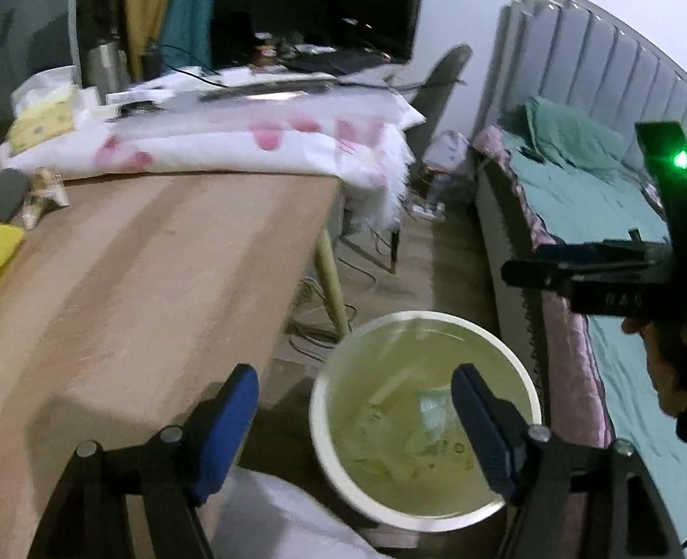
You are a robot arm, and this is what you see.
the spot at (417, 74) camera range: 1338 millimeters
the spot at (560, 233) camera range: 728 millimeters
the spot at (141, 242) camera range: 200 millimeters
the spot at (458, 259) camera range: 1338 millimeters
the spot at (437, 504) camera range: 248 millimeters
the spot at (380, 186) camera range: 289 millimeters
